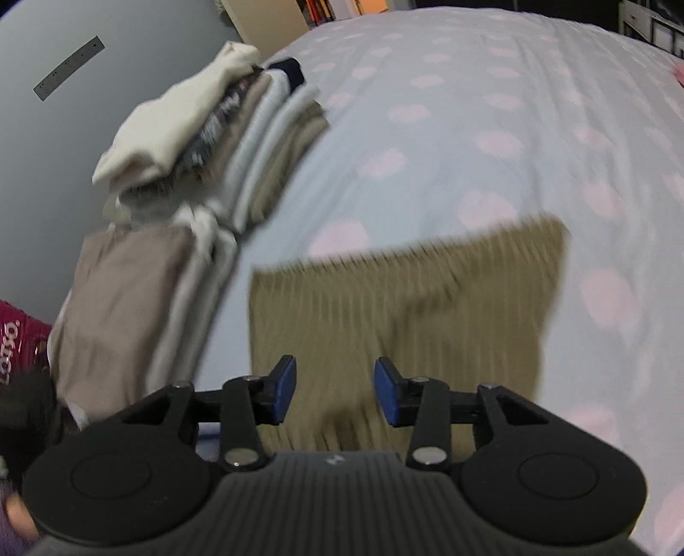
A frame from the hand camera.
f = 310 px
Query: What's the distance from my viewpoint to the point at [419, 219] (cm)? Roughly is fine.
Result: 38
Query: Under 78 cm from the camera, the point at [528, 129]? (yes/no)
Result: yes
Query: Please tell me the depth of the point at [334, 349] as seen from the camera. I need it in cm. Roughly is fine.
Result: 31
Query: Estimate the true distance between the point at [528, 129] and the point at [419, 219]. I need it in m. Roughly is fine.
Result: 0.27
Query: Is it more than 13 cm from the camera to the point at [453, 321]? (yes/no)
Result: yes
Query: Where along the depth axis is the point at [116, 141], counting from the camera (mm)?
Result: 395
